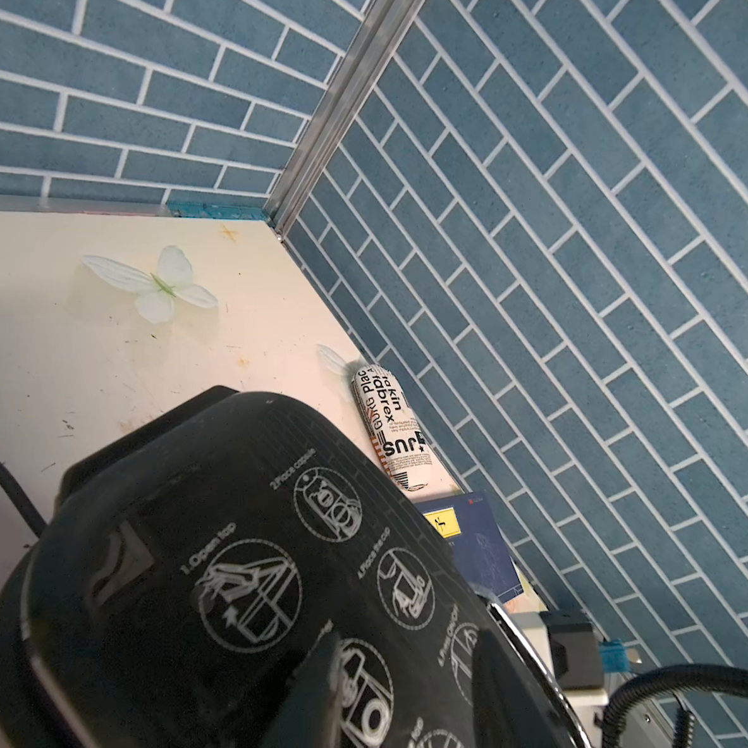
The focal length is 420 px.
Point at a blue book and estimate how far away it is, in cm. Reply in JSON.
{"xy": [459, 515], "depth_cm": 52.9}
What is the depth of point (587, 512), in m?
0.572
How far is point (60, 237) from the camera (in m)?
0.377
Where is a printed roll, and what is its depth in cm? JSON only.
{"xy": [401, 446], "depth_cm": 49.1}
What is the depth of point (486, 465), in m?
0.622
